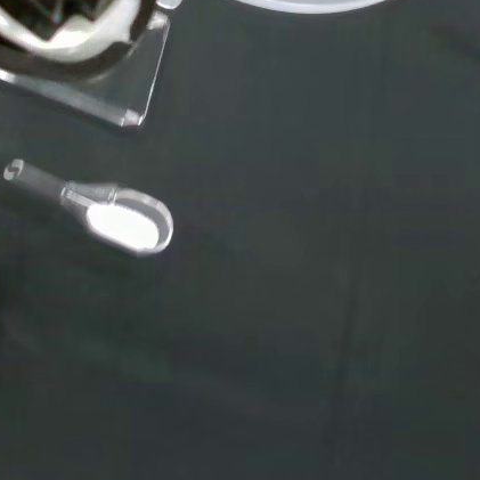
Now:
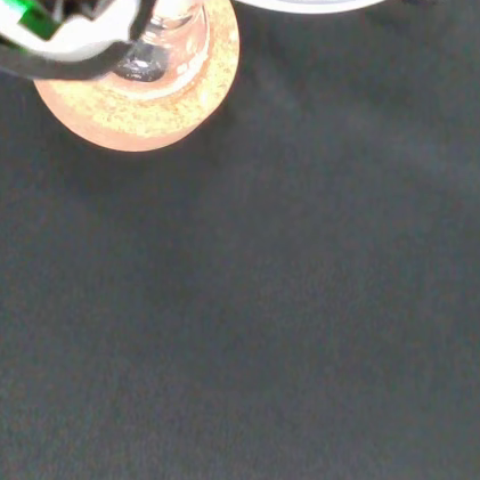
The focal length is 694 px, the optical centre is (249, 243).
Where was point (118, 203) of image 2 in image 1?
out of view
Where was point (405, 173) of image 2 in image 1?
[133, 387]
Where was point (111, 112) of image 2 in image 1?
out of view
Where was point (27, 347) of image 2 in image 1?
out of view
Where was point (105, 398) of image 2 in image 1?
out of view
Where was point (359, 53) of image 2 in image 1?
[90, 299]
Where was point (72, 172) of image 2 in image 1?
out of view
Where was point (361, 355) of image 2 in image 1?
out of view
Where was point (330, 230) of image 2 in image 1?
[69, 442]
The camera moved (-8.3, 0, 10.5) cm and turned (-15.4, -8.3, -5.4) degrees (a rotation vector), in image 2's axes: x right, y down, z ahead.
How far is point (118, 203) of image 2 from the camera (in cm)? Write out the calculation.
Same point in image 1: out of view, so can't triangulate
Depth ≈ 28.6 cm
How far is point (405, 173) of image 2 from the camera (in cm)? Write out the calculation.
Same point in image 1: (133, 387)
Lens distortion: small
Corrected for the turn = (133, 387) rotated by (15.4, 8.3, 5.4) degrees = (232, 191)
Disparity in x = 232 - 405 = -173 px
Pixels from centre = 232 - 249 = -17 px
Depth = (focal length · move right - pixels from centre · move ahead) / disparity = (694 · (-8.3) - (-17) · 10.5) / (-173) = (-5760.2 - (-178.5)) / (-173) = -5581.7 / (-173) = 32.3 cm
